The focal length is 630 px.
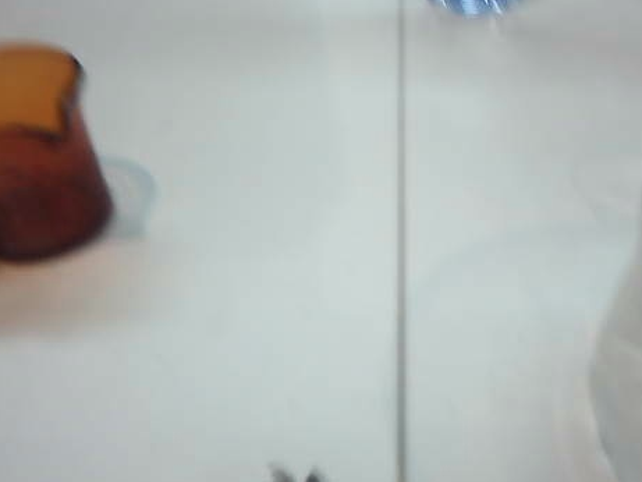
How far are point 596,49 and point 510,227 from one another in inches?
6.68

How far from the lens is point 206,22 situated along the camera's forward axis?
1.252 ft

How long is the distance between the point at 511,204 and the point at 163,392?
6.14 inches

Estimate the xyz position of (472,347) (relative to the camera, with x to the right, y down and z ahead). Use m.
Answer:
(0.051, 0.036, 0.210)

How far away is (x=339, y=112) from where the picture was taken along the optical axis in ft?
1.027

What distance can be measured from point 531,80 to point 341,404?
0.222m

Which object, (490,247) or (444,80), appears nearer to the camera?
(490,247)

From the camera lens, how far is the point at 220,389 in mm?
201

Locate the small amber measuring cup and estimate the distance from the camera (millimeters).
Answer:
[3, 152], 205 millimeters

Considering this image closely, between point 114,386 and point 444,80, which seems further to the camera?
point 444,80

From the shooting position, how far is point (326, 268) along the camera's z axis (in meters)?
0.237

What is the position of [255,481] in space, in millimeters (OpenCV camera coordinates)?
(-18, 67, 179)

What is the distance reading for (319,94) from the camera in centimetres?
32.5

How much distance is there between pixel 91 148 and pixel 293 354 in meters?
0.106

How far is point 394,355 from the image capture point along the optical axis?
0.208 metres

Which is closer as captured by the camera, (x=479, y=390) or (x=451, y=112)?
(x=479, y=390)

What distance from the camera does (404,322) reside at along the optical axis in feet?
0.715

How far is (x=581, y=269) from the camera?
235 millimetres
